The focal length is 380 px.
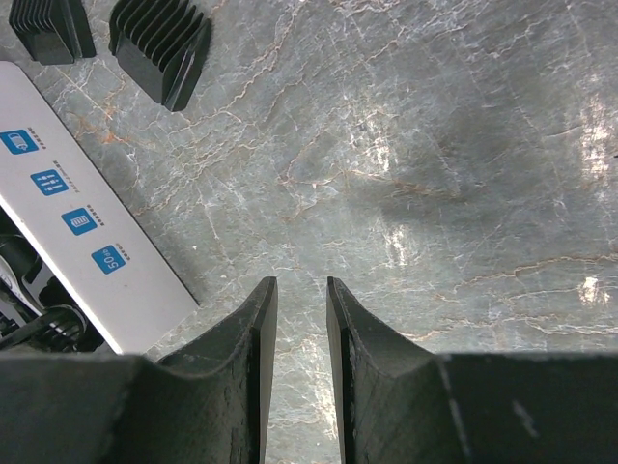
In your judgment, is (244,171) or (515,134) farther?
(244,171)

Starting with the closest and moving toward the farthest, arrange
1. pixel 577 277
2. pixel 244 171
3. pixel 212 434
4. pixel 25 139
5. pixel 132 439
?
1. pixel 132 439
2. pixel 212 434
3. pixel 577 277
4. pixel 244 171
5. pixel 25 139

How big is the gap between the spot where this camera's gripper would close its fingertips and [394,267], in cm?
5.4

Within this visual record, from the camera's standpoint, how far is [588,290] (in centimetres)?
14.5

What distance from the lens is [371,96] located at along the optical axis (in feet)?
0.502

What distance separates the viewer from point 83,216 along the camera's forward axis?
234 millimetres

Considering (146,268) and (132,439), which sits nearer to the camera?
(132,439)

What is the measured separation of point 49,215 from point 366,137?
0.188m

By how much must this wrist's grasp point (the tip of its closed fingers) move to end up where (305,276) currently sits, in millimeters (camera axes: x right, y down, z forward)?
(1, 3, 59)

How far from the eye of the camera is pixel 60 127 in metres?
0.246

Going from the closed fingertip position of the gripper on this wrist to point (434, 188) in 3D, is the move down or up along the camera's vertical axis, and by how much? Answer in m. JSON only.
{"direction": "up", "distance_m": 0.039}

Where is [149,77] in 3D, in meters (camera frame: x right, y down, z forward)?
(-0.079, -0.077, 0.187)

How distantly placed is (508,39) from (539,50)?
0.034 feet

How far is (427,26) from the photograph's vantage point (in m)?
0.134

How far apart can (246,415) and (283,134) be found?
0.133m

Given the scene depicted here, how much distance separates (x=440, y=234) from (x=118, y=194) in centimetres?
20.9

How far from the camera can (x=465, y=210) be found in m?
0.154

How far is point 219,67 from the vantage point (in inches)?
7.08

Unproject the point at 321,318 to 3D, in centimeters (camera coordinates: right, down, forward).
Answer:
(0.8, 4.9, 21.6)

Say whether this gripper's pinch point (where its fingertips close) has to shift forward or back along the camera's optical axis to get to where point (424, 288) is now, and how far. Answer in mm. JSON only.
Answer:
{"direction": "forward", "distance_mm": 29}

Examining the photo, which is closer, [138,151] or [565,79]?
[565,79]

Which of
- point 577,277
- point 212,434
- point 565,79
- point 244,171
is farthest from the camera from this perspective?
point 244,171

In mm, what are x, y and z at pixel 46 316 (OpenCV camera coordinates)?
(-165, 53, 237)

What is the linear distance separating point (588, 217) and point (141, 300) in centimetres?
23.6

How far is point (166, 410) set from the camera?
4.2cm

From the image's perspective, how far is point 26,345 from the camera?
0.210 meters

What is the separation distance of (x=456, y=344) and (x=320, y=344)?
7.8 centimetres
